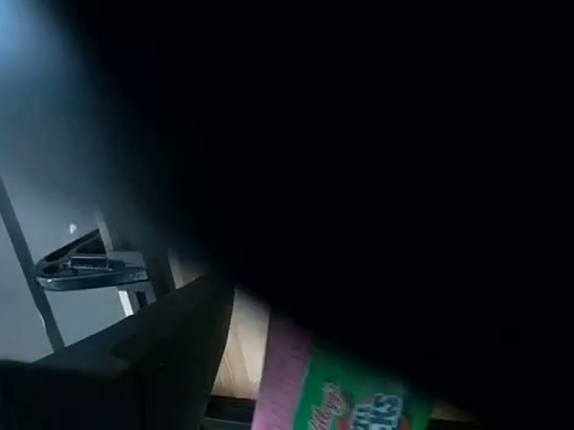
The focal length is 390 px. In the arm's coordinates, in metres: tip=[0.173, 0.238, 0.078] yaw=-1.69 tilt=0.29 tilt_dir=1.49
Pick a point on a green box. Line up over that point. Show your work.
Green box: pixel (339, 400)
Where the gripper would land: (348, 285)
Offset right in the picture ≈ 0.005 m, after correcting for the viewing angle (in raw pixels, the point is left of the landing spot)
Offset up in the picture ≈ -0.009 m
Picture right, in the arm's axes = (cos(yaw), sin(yaw)) = (cos(-1.69), sin(-1.69)) = (-0.119, -0.993)
Picture up, in the arm's axes = (-sin(yaw), cos(yaw)) = (0.993, -0.119)
Move = offset right · picture right + offset up · picture up = 0.005 · (-0.119, -0.993) + (-0.009) · (0.993, -0.119) = (-0.010, -0.004) m
Target = tip + move = (0.173, 0.238) + (-0.010, -0.004) = (0.163, 0.234) m
Distance to move = √((-0.010)² + (-0.004)²) = 0.011 m
Lined up to begin with (within 0.02 m)? 0.011 < 0.02, so yes
